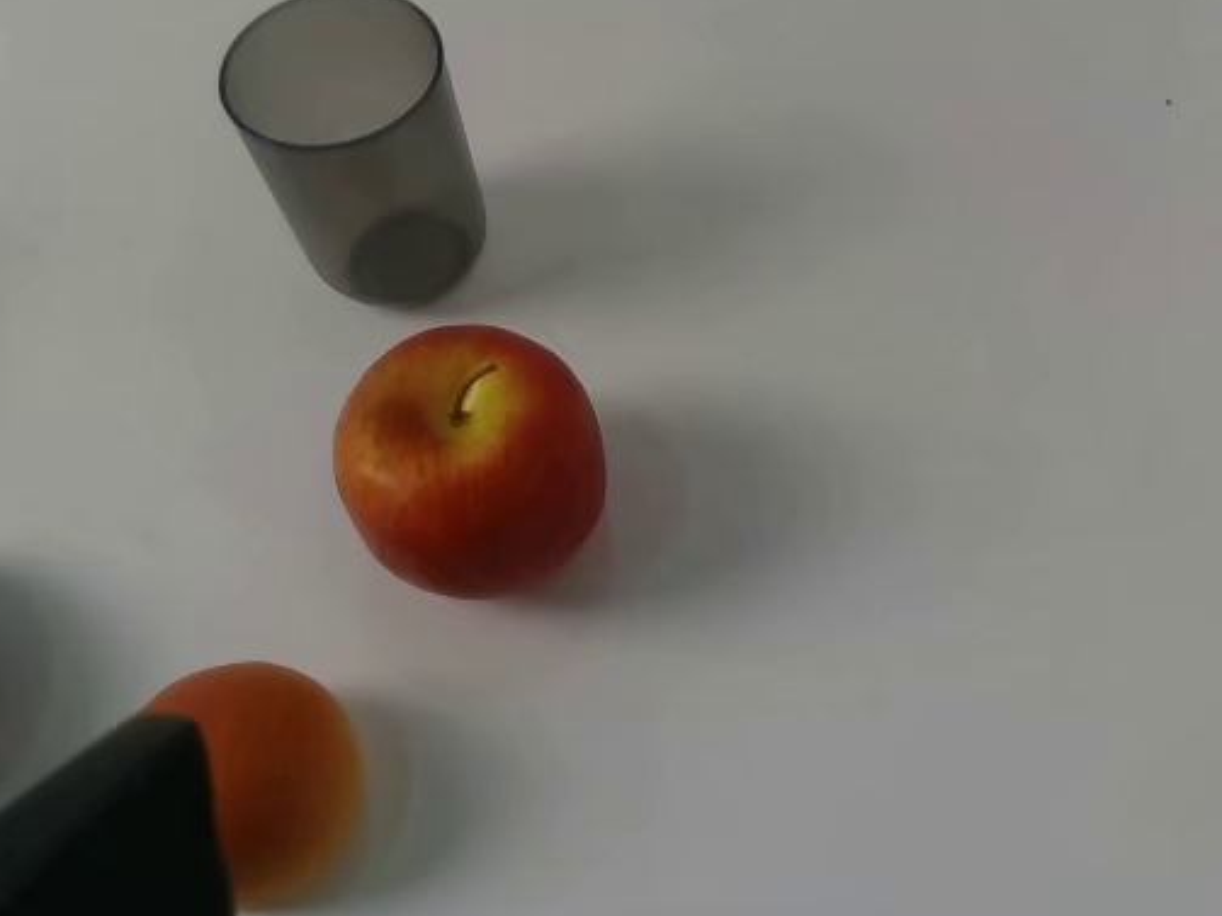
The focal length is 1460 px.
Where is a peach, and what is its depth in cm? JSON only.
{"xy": [266, 773], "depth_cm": 38.9}
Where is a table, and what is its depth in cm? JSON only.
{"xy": [1055, 275], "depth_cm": 51.7}
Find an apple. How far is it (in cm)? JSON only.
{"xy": [467, 462], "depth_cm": 40.9}
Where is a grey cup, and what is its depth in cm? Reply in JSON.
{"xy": [353, 142], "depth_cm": 43.8}
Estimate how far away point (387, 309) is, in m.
0.521
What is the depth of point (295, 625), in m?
0.460
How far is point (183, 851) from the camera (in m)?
0.112
